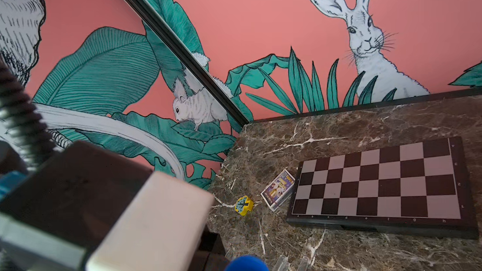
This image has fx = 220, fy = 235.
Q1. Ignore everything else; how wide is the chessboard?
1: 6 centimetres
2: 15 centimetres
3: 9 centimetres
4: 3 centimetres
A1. 2

